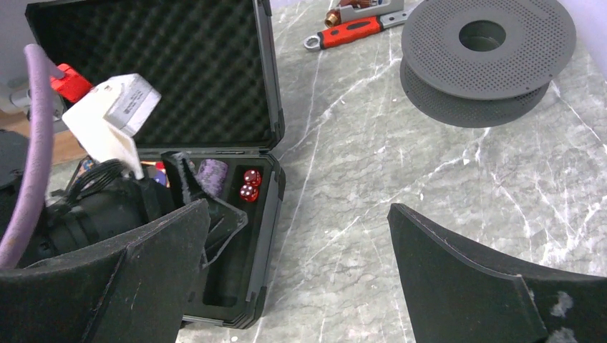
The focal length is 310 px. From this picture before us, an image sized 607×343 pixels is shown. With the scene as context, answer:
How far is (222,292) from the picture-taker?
1.189 feet

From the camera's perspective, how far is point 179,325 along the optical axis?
4.68 inches

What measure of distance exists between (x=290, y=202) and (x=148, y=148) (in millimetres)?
231

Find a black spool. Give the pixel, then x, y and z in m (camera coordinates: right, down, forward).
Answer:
(487, 57), at (0.221, -0.140, 0.382)

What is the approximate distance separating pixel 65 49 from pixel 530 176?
64.9 centimetres

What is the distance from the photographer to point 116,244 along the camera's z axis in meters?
0.092

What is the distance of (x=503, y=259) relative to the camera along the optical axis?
0.082 meters

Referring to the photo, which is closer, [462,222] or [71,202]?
[71,202]

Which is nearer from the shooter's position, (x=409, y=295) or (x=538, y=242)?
(x=409, y=295)

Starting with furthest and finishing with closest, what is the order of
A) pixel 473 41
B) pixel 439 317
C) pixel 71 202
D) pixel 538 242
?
pixel 473 41 → pixel 538 242 → pixel 71 202 → pixel 439 317

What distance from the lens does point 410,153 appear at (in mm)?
421

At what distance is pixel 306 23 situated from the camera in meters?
0.570

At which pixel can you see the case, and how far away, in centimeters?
(266, 214), 37.9 centimeters

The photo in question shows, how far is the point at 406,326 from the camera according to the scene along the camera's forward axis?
341mm

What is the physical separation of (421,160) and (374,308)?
0.196 meters

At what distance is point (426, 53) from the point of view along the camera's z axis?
15.89 inches

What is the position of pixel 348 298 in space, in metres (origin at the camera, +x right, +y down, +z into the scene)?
(0.046, 0.152, 0.366)

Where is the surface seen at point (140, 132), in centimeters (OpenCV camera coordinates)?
(-25.8, -5.7, 47.2)

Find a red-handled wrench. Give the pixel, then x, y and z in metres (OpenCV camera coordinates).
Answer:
(351, 32), at (0.070, -0.231, 0.519)

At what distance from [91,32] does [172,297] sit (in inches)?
18.20
